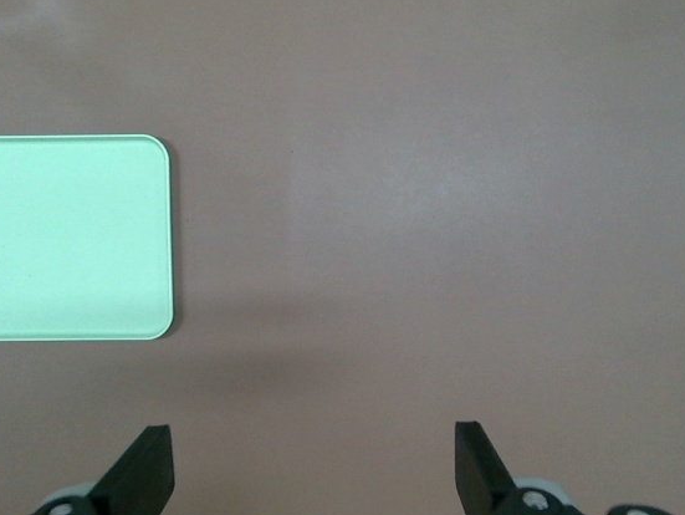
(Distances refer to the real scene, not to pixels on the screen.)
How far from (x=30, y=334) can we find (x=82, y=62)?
0.366 metres

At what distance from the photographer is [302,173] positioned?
24.76 inches

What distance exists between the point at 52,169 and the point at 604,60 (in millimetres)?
735

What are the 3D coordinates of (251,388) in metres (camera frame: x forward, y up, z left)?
(0.646, -0.176, 0.121)

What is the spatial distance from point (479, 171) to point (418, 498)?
1.467 feet

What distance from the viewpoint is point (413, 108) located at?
24.50 inches

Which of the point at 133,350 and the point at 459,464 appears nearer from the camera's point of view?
the point at 459,464

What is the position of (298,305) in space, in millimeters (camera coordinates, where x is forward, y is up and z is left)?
(639, -63, 57)

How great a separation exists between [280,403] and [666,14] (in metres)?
0.717

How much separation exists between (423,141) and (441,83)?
3.05 inches

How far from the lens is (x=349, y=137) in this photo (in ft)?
2.052

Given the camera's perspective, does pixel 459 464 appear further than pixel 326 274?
No

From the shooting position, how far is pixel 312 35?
61.8cm

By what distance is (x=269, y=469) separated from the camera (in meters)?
0.651

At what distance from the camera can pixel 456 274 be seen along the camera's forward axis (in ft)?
2.079

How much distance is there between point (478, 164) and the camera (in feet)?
2.052

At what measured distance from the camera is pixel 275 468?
0.651m

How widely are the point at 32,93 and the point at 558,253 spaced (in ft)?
2.368

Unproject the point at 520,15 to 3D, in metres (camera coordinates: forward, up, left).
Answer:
(0.614, 0.313, -0.230)

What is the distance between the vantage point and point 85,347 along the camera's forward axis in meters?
0.645
